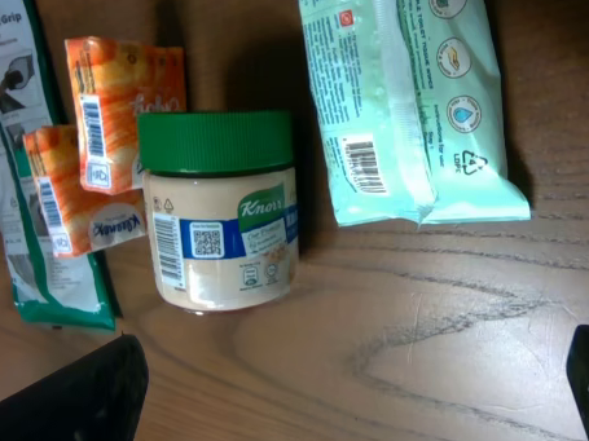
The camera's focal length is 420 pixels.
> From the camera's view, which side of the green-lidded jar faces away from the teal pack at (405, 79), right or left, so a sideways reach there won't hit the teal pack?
Left
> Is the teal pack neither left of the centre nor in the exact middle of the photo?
Yes
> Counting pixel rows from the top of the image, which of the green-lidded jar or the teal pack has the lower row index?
The teal pack
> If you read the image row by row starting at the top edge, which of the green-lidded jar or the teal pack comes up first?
The teal pack
